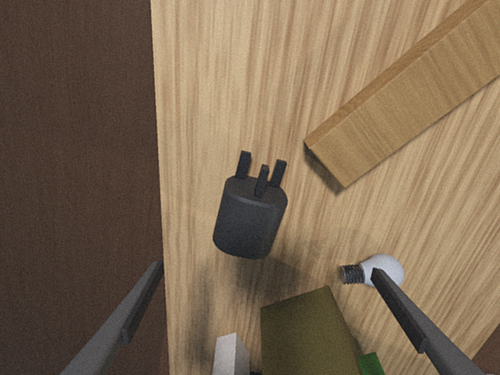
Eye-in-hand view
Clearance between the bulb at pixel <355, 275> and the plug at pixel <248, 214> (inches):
2
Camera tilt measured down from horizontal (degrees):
64
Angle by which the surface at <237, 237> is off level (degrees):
5
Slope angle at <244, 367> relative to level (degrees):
90
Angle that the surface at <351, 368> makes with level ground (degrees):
90
